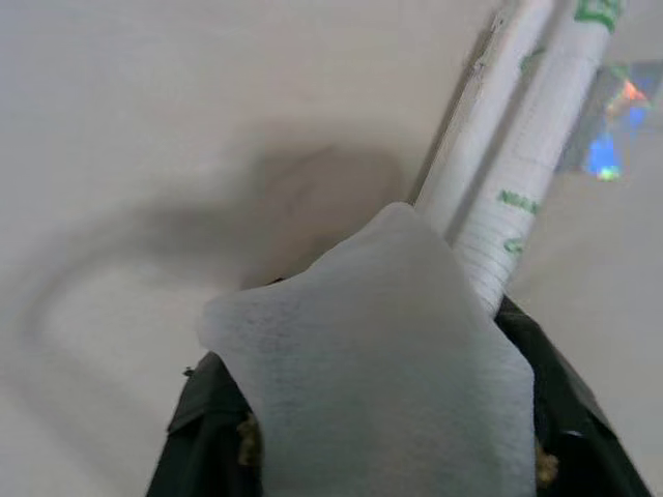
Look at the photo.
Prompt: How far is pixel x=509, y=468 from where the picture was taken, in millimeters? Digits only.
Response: 61

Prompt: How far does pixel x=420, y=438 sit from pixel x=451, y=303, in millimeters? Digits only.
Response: 21

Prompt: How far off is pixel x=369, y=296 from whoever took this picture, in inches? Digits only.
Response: 2.7

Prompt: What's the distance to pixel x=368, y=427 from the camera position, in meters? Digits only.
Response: 0.064

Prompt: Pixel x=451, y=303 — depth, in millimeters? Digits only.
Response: 68

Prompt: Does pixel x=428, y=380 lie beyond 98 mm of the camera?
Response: No

